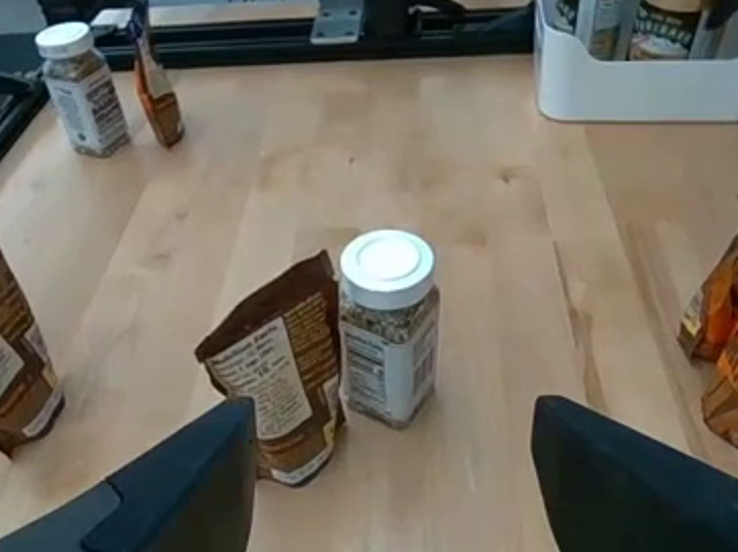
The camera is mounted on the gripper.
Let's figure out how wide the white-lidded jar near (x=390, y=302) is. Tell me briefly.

roughly 4.9 cm

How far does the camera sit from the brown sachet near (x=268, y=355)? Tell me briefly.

29.9 cm from the camera.

